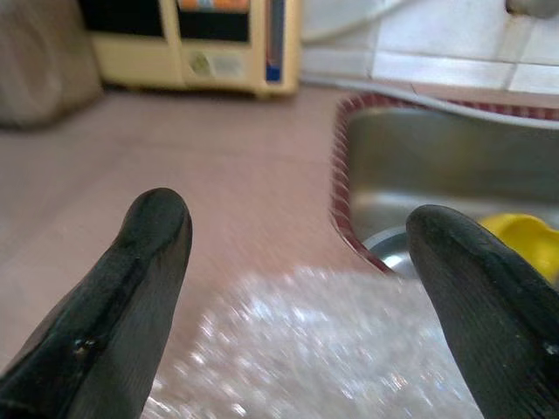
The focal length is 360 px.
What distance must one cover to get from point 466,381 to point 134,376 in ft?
0.225

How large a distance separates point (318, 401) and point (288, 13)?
327 millimetres

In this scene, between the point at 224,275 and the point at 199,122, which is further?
the point at 199,122

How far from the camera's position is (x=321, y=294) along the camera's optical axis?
154 mm

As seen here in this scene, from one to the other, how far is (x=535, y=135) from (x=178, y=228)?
1.625 feet

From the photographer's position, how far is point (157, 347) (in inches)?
2.99

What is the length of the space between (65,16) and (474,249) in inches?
14.75

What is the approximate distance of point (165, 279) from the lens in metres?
0.077

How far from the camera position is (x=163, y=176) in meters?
0.266

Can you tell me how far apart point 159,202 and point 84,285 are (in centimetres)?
3.3

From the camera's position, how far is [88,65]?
13.45 inches

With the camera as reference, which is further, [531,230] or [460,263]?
[531,230]

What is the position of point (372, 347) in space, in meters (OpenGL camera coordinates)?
(0.034, -0.054, -0.136)

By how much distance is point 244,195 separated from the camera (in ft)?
0.837

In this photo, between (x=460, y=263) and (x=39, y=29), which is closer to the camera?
(x=460, y=263)

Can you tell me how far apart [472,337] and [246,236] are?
0.161 m

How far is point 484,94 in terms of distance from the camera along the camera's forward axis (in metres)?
0.471

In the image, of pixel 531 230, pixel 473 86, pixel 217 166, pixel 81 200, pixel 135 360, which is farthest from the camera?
pixel 473 86

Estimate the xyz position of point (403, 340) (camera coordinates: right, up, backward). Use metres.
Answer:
(0.047, -0.051, -0.137)

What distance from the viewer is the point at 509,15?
1.459ft

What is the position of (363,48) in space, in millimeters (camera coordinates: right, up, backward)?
(110, 224, -482)

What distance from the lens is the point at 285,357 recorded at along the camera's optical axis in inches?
5.24

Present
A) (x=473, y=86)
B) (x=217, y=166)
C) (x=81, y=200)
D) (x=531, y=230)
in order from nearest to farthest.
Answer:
1. (x=81, y=200)
2. (x=217, y=166)
3. (x=531, y=230)
4. (x=473, y=86)
